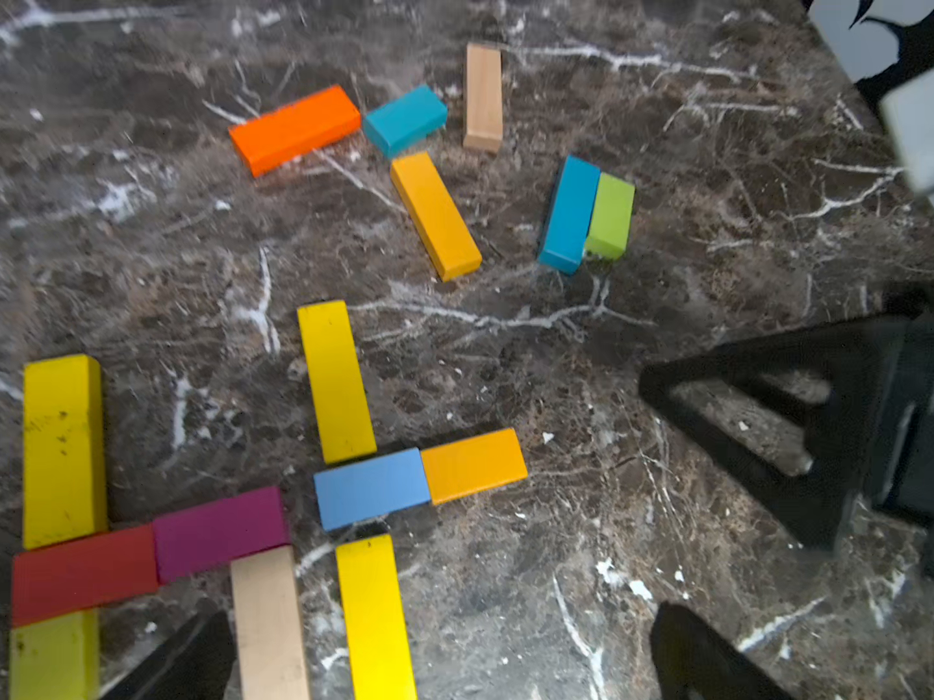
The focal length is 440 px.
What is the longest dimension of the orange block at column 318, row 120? ~89 millimeters
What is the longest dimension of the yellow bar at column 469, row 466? ~59 millimeters
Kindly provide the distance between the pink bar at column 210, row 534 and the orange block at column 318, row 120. ~266 millimeters
